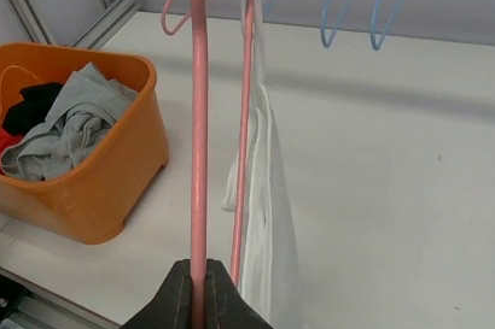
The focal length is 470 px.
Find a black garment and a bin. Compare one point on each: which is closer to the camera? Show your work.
Black garment: pixel (28, 112), depth ≈ 70.0 cm
Bin: pixel (85, 205), depth ≈ 62.8 cm
Compare the depths: 62.8 < 70.0
Closer: bin
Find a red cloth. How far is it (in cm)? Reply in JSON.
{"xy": [6, 139], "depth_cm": 74.8}
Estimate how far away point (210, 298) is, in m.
0.108
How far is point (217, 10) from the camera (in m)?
1.062
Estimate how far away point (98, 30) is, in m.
1.081
